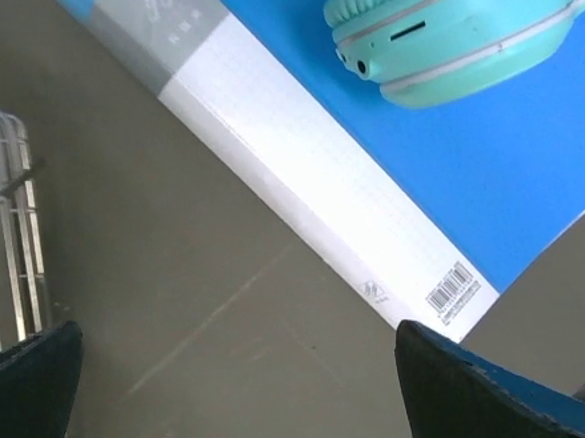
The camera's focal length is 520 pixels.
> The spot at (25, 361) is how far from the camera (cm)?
10.4 centimetres
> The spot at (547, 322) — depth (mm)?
293 millimetres
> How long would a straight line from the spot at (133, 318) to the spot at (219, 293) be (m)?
0.046 metres
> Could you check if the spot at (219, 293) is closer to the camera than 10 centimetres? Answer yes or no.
No
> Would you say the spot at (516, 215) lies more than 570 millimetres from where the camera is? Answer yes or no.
No
